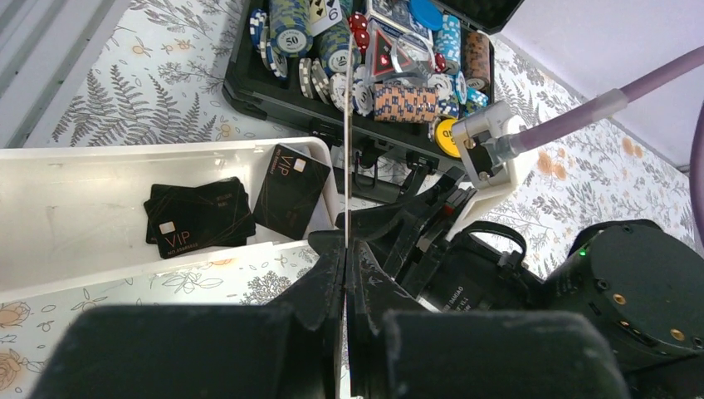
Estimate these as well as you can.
Does the point at (364, 121) fall at a range of less than 20 centimetres from the camera? Answer in JSON. -> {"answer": false}
At what distance from the camera does the point at (553, 298) appear, in cm? Answer in JSON. -> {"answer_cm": 17.8}
Measure how far the point at (644, 229) and the point at (364, 121) are from each other. (in cm) Answer in JSON. -> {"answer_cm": 26.6}
farther from camera: the point at (656, 194) or the point at (284, 135)? Answer in JSON. -> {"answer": "point at (656, 194)"}
camera to the point at (644, 229) distance pls
(in cm) Answer in JSON. -> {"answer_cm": 15.9}
Is the separation between the point at (80, 32) and the camera under 20 centimetres? Answer in JSON. -> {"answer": false}
Can you measure the point at (284, 135) to the point at (80, 32), in cm? Answer in JSON. -> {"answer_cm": 20.2}
